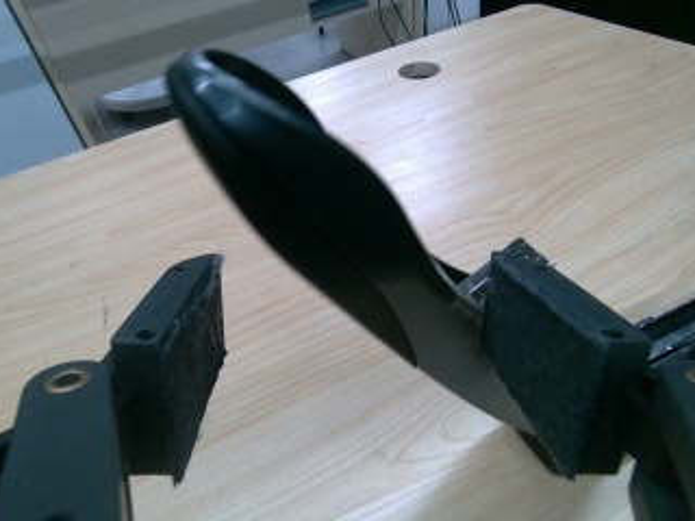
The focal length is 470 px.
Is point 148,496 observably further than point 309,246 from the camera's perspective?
Yes

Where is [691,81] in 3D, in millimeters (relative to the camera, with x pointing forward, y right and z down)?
(491, 335, -176)

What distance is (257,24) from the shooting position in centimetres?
148.9

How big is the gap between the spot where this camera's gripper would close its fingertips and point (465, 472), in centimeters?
17.0

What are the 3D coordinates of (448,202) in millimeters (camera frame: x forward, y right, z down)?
(391, 80, -47)

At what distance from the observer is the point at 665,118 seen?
0.447m

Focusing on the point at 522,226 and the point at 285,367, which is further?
the point at 522,226

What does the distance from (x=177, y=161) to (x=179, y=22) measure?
1120mm

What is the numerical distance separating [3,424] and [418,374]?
0.258 metres

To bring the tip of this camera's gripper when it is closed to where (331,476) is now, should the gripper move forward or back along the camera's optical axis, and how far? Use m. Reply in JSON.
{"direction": "forward", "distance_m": 0.128}

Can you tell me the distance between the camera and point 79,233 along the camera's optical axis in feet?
1.340

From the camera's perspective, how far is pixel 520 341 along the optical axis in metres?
0.090

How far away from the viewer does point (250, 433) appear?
0.859 ft

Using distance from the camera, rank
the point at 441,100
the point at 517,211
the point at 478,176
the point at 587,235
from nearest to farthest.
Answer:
the point at 587,235, the point at 517,211, the point at 478,176, the point at 441,100

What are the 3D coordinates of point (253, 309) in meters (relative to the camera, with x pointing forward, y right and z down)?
(0.327, -0.067, 0.034)

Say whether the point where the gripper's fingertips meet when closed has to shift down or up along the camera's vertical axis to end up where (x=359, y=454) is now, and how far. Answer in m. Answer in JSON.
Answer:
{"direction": "down", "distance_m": 0.095}

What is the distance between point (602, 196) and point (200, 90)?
375mm

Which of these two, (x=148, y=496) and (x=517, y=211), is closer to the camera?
(x=148, y=496)

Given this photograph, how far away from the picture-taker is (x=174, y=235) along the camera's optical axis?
392 millimetres

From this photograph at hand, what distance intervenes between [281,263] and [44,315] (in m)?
0.185

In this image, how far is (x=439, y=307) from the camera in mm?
108

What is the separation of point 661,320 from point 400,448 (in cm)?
14.6

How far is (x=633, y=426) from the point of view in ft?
0.233

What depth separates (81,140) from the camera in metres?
1.351

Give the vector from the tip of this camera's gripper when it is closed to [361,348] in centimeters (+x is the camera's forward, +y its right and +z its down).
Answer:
(18.3, 0.9, 4.8)

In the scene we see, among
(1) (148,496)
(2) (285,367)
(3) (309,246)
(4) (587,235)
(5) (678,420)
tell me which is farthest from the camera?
(4) (587,235)

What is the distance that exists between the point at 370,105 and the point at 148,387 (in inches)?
19.51
